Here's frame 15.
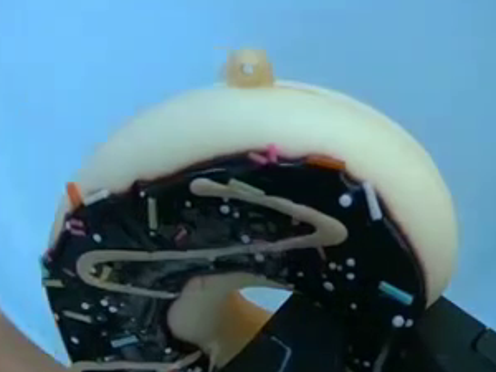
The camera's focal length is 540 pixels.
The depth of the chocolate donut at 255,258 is 8.3 centimetres.
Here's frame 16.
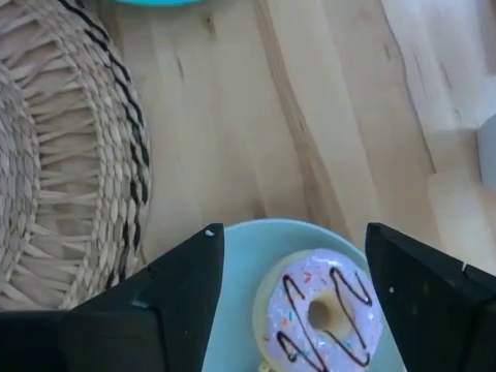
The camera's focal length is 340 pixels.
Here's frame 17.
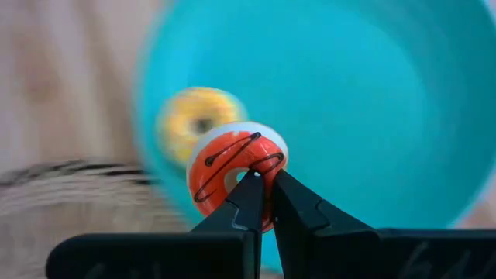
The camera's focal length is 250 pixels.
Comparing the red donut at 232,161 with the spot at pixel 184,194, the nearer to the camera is the red donut at 232,161.
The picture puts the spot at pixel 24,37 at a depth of 21.5 centimetres.
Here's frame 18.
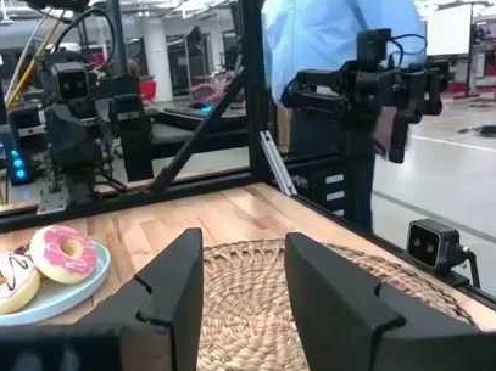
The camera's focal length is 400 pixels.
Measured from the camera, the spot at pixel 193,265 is 8.2 centimetres away.
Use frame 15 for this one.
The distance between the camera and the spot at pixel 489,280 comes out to 13.9 centimetres.
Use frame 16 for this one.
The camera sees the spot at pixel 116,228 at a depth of 21.8 centimetres.
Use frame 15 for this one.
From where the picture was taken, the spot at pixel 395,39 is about 13.6 centimetres away.
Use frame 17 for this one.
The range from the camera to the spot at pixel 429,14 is 14.7 centimetres.
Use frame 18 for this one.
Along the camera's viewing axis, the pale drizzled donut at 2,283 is 41.3 centimetres out.
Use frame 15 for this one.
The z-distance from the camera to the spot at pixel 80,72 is 15.3 centimetres.
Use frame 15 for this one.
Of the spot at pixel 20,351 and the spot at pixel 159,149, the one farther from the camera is the spot at pixel 20,351.
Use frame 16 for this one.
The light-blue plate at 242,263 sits 22.5 centimetres from the camera.
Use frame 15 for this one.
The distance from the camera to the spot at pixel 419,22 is 13.4 centimetres.
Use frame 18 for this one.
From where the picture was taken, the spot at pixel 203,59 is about 392.4 centimetres away.
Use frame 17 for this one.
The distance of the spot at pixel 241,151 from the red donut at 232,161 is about 0.5 centimetres.
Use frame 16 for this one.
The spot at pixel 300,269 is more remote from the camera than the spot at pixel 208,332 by 11.6 centimetres.
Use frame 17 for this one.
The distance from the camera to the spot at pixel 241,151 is 10.0 centimetres.
